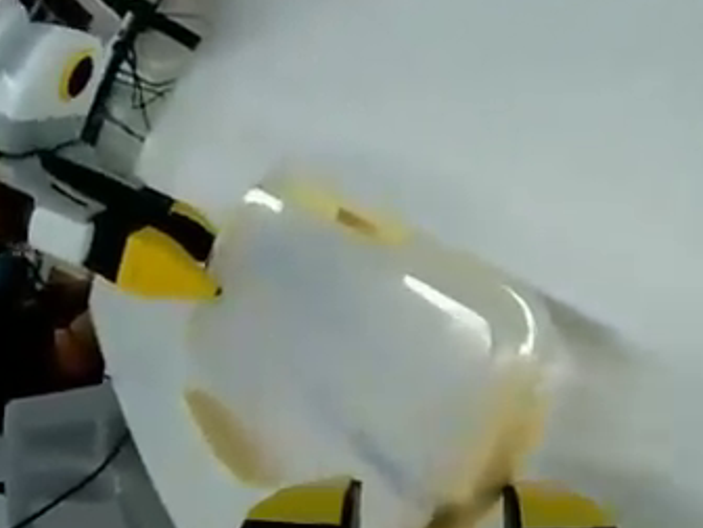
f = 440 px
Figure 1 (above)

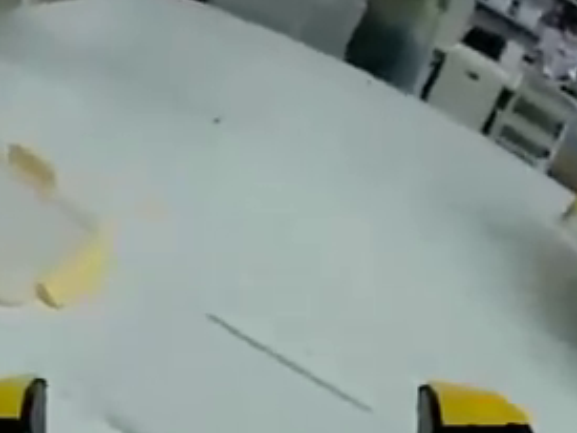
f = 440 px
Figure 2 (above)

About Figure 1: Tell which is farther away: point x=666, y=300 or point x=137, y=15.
point x=137, y=15

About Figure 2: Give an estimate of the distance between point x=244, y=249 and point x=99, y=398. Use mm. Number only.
185

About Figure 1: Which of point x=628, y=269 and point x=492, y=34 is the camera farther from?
point x=492, y=34

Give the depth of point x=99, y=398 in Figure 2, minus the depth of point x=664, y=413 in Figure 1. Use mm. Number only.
99

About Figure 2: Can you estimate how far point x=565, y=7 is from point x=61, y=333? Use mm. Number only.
5912

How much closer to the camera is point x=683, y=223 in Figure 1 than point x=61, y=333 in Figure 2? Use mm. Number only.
107

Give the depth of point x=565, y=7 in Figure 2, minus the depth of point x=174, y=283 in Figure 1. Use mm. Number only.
4024

